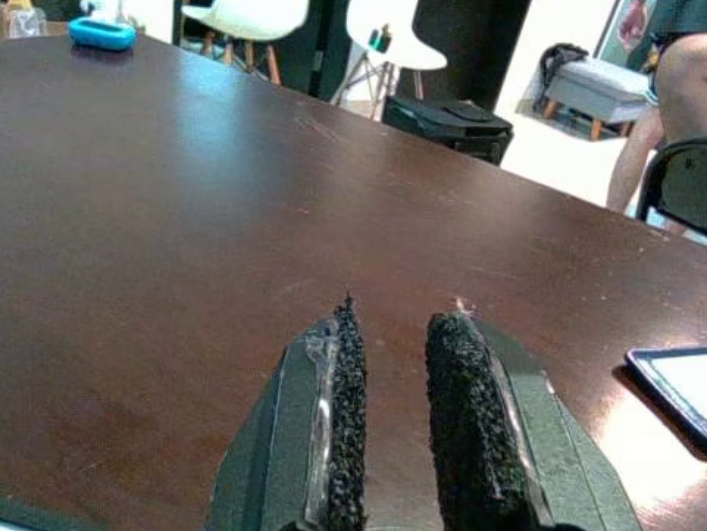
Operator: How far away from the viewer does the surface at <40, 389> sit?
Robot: The estimated depth of the surface at <40, 389> from the camera is 24.3 centimetres.
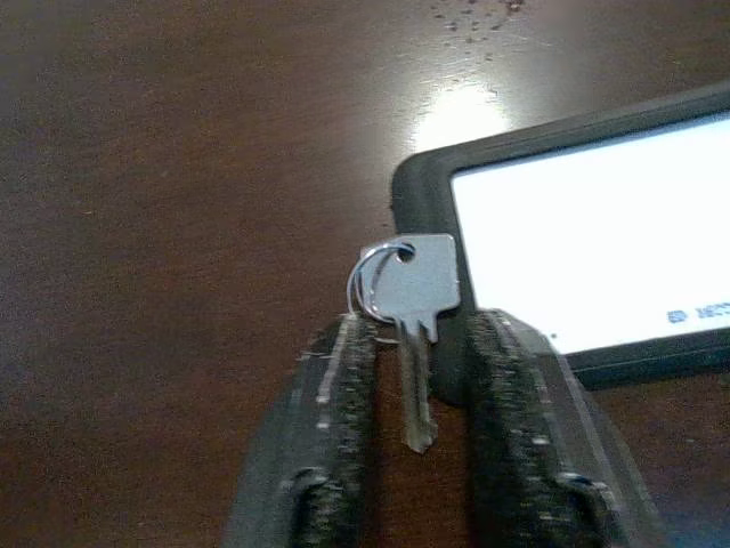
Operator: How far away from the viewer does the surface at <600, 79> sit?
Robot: The estimated depth of the surface at <600, 79> from the camera is 12.4 centimetres.
